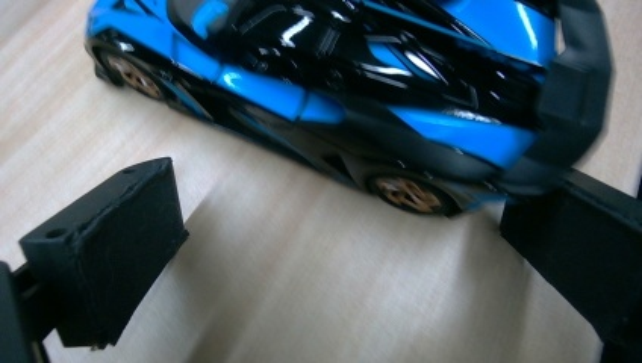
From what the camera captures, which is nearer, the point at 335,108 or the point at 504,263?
the point at 335,108

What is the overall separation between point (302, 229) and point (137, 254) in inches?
1.71

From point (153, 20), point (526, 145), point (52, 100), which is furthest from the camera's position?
point (52, 100)

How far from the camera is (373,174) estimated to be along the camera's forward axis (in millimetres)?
79

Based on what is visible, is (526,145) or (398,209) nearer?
(526,145)

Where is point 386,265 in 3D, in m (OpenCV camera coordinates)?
(0.018, 0.024, 0.092)

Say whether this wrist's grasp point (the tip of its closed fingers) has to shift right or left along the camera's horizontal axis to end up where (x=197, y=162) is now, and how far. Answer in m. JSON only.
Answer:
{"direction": "left", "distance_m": 0.044}

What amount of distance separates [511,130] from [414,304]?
51 millimetres

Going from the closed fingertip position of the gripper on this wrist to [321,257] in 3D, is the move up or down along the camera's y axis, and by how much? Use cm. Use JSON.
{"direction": "down", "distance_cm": 2.6}

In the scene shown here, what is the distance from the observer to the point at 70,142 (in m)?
0.106

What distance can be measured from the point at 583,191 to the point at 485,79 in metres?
0.030

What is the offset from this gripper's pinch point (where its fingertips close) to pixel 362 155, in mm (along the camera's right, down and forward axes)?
(5, -1, -34)

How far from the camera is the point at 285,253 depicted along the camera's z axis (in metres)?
0.093

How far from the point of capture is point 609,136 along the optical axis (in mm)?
108

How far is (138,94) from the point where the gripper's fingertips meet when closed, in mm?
73

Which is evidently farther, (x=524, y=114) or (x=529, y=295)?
(x=529, y=295)

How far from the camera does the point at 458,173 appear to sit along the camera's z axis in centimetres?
6.7

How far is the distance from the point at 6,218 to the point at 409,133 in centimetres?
11.6

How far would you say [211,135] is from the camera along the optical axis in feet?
0.352

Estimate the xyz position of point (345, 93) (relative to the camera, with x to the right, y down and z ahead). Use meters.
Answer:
(0.005, -0.020, 0.072)

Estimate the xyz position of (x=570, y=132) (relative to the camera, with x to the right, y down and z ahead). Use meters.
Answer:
(0.048, -0.010, 0.063)

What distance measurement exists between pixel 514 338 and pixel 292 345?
5.8cm

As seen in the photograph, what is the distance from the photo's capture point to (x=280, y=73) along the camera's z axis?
0.076 meters

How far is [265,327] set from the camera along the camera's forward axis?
0.282ft

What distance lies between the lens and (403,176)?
0.241 feet

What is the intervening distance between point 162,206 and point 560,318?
106mm

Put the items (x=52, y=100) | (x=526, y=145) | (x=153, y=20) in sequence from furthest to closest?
1. (x=52, y=100)
2. (x=153, y=20)
3. (x=526, y=145)
